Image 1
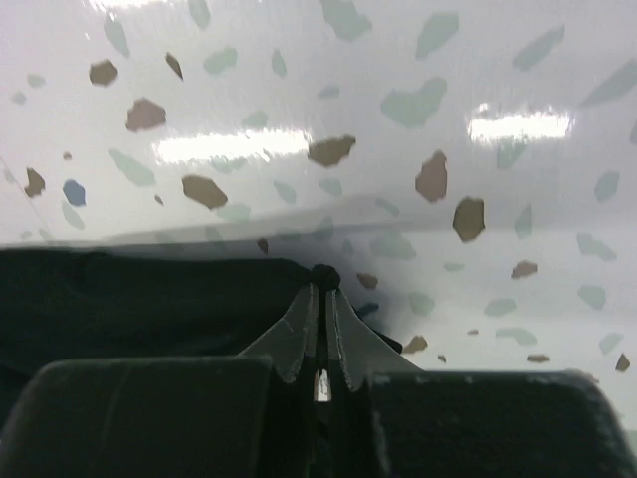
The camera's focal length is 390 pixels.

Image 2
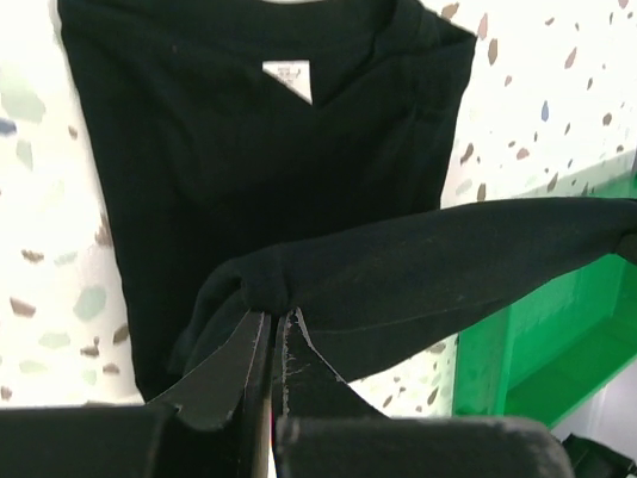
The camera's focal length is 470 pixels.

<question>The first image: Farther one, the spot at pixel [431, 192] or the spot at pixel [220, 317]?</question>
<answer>Farther: the spot at pixel [220, 317]</answer>
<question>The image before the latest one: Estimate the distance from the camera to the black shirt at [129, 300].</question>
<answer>Somewhere near 0.198 metres.</answer>
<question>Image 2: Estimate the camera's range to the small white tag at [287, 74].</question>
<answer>About 0.269 metres.</answer>
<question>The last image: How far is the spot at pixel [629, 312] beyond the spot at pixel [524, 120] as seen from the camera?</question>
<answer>The spot at pixel [629, 312] is farther by 0.248 metres.</answer>
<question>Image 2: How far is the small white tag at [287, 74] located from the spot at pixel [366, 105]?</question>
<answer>My estimate is 0.061 metres.</answer>
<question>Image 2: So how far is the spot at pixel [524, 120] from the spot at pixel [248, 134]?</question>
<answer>I get 0.277 metres.</answer>
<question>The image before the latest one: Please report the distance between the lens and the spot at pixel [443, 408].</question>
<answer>Around 0.031 metres.</answer>
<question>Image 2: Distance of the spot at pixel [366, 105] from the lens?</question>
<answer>The camera is 0.305 metres from the spot at pixel [366, 105].</answer>
